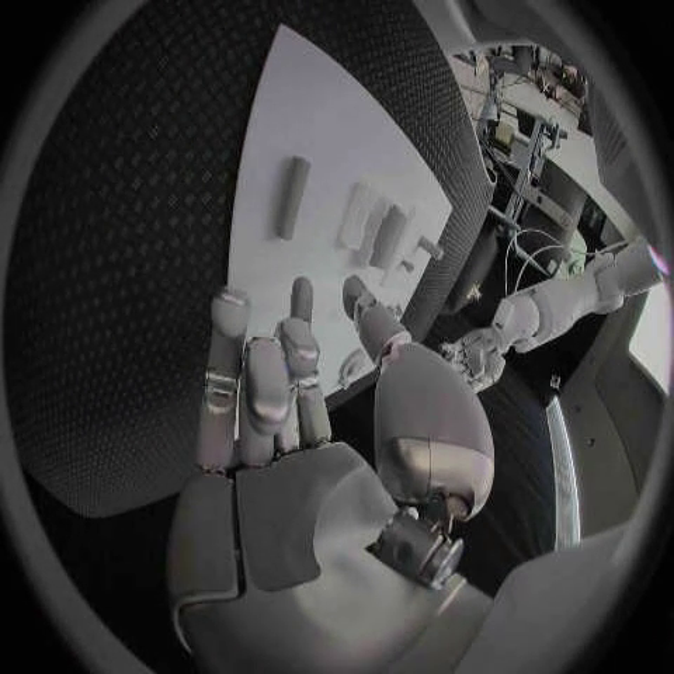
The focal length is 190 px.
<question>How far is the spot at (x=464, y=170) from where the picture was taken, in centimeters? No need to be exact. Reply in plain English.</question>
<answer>The range from the camera to the spot at (x=464, y=170) is 27 cm.</answer>
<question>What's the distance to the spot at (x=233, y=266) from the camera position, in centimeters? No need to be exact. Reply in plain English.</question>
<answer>The camera is separated from the spot at (x=233, y=266) by 14 cm.</answer>
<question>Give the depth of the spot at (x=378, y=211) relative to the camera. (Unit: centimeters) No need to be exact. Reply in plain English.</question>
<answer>The distance from the camera to the spot at (x=378, y=211) is 20 cm.</answer>
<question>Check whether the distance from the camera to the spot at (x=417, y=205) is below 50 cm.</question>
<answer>Yep</answer>
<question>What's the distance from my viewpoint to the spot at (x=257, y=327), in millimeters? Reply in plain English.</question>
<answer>The depth of the spot at (x=257, y=327) is 185 mm.</answer>
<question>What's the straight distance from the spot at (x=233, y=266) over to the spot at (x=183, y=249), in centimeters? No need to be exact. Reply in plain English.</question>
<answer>The spot at (x=233, y=266) and the spot at (x=183, y=249) are 4 cm apart.</answer>
